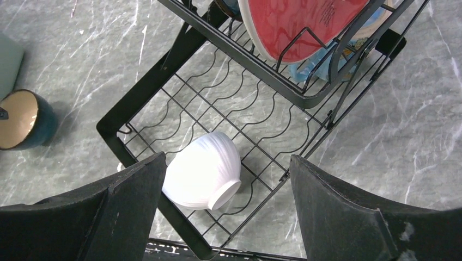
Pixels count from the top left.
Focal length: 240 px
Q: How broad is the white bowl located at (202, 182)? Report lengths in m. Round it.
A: about 0.11 m
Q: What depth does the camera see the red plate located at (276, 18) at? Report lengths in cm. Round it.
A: about 12 cm
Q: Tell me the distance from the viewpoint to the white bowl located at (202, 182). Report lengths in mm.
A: about 288 mm
